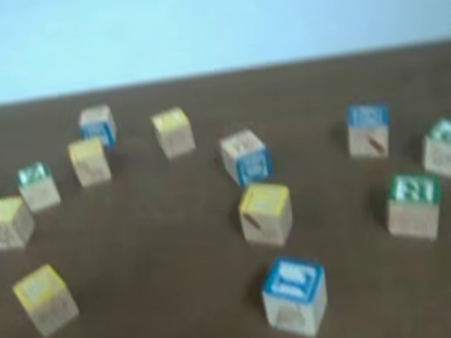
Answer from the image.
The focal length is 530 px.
**Question:** Along the camera's axes, how far is it from the yellow cube at (265,210) to the yellow block at (41,285) in each of left/right, up/down and forward/back? (in inches) Count right and down and forward as positive.
**Answer:** (-6.3, 2.1, -0.2)

**Question:** Does the yellow cube at (265,210) have a width above 3.4 in?
**Answer:** no

